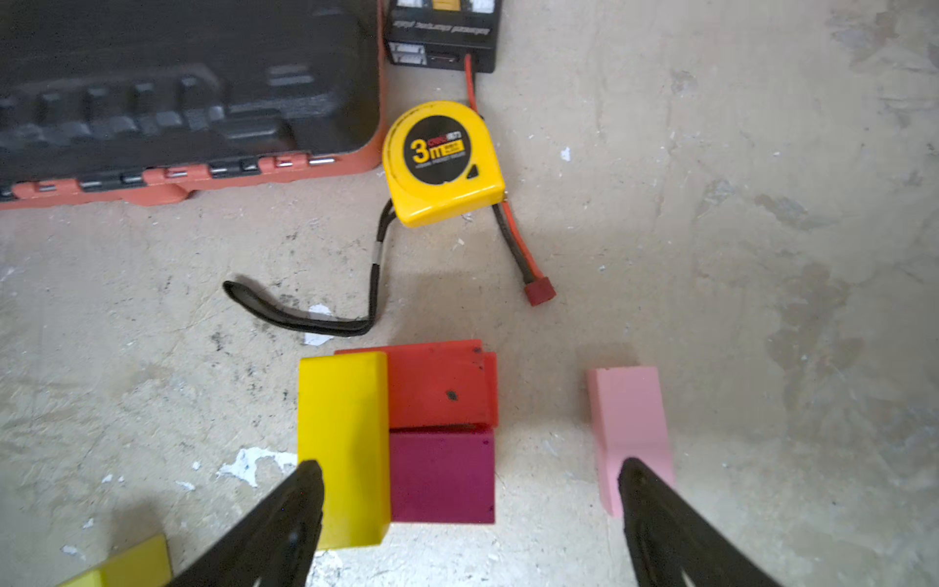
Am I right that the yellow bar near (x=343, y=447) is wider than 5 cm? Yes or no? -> No.
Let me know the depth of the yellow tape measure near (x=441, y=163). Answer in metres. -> 0.167 m.
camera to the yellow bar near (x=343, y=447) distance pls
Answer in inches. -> 4.5 in.
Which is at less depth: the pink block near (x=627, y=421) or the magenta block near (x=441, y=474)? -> The magenta block.
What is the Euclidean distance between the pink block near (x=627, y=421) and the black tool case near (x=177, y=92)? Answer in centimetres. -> 24.0 cm.
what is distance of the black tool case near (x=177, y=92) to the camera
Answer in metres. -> 0.141 m.
